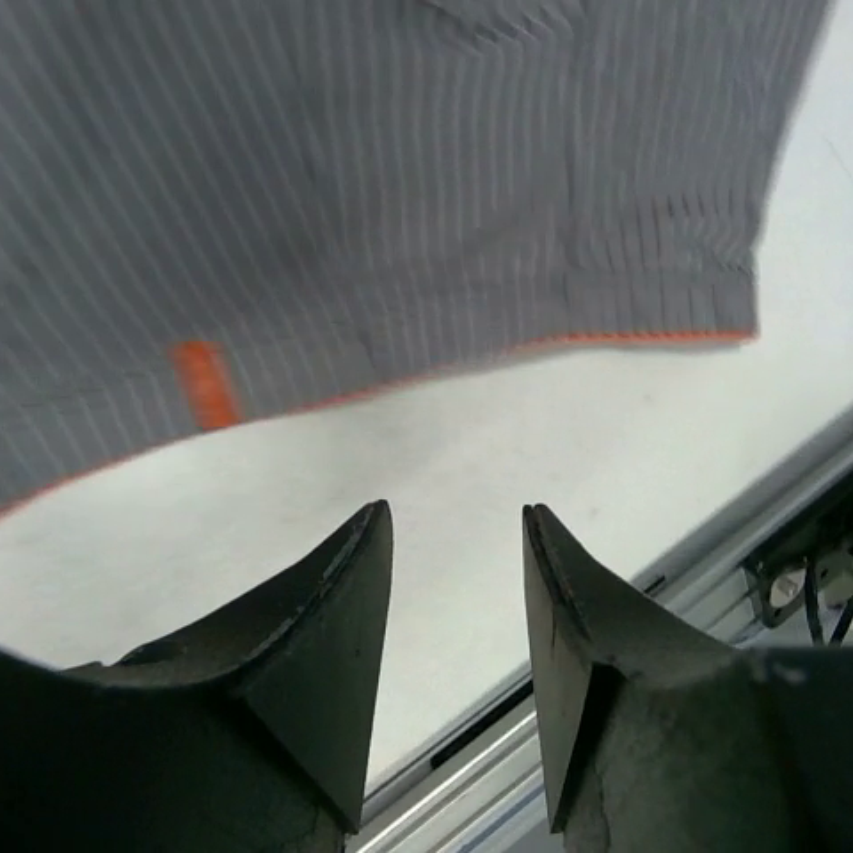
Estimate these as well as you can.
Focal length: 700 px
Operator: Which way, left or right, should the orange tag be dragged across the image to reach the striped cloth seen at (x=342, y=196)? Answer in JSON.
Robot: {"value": "right"}
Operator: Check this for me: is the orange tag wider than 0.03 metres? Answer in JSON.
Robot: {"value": false}
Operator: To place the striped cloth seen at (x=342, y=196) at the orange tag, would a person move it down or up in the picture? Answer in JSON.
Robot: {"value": "down"}
